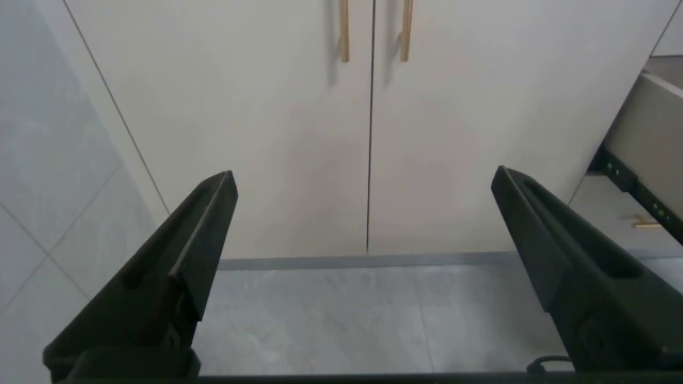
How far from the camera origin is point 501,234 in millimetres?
751

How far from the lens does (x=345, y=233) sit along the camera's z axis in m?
0.734

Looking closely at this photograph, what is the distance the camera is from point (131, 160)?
588 mm

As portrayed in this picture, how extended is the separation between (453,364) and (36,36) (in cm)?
87.3

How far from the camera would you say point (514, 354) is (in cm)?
71.5

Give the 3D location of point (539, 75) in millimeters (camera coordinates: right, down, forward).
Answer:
(297, -176, 508)

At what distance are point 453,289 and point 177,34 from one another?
30.28 inches

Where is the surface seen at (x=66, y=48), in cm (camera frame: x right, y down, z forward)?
(-36.8, -19.7, 46.4)

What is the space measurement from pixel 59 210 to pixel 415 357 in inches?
26.88

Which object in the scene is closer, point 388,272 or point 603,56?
point 603,56

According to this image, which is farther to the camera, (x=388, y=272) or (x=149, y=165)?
(x=388, y=272)

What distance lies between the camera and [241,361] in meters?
0.717

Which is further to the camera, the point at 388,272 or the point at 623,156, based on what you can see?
the point at 388,272

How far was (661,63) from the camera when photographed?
50.8 cm

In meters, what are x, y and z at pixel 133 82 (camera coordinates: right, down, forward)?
(-0.296, -0.161, 0.497)

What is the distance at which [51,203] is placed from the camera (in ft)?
1.549

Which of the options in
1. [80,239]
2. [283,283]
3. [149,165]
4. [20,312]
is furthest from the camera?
[283,283]

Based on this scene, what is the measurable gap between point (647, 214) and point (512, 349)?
1.293ft

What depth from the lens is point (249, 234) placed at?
72.4cm

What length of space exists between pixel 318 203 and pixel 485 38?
1.273 feet

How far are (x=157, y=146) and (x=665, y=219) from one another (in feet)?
2.585

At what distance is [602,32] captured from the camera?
0.469m

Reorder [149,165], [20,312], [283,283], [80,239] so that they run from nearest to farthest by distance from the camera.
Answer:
[20,312]
[80,239]
[149,165]
[283,283]
